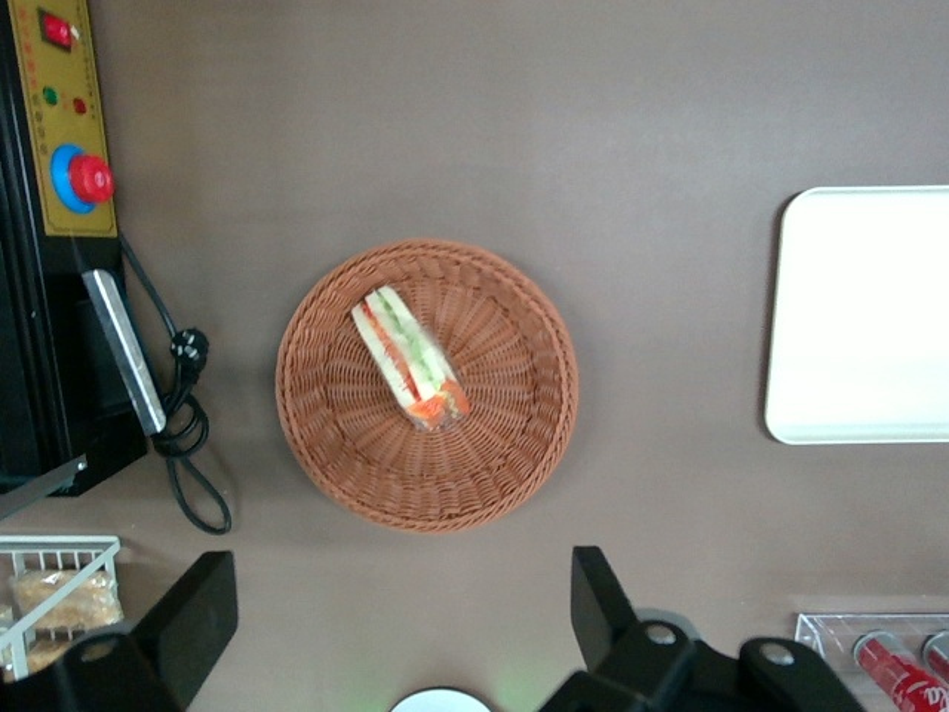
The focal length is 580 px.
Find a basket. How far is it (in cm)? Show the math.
Position in the image: (512, 393)
Edges: (276, 385), (577, 385)
Span in pixels = 577 - 276 = 301 px
Physical span ~ 29.4 cm
Distance from the camera = focal length * physical span / span in pixels = 580 * 29.4 / 301 = 56.7 cm
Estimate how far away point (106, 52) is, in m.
0.551
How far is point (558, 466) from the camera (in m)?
0.630
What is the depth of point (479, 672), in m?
0.683
